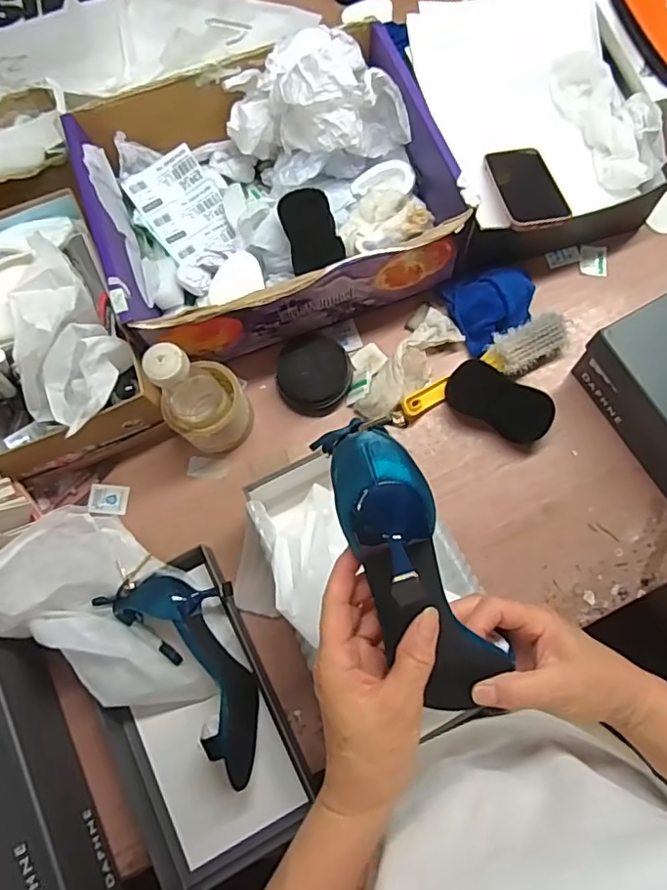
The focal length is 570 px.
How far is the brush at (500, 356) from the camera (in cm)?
70.3
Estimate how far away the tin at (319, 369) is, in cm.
69.7
